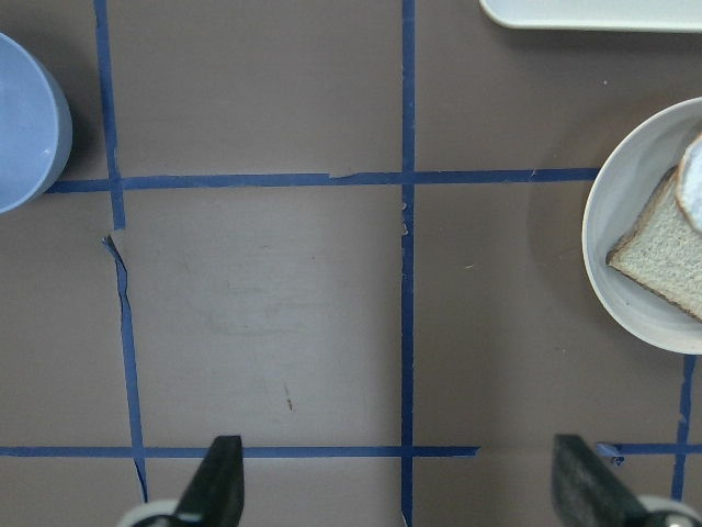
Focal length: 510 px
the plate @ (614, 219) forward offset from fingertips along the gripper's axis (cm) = 26
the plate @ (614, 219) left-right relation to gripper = right
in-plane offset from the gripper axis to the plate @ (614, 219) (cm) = right: 20 and up: 7
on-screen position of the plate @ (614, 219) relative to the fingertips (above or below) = above
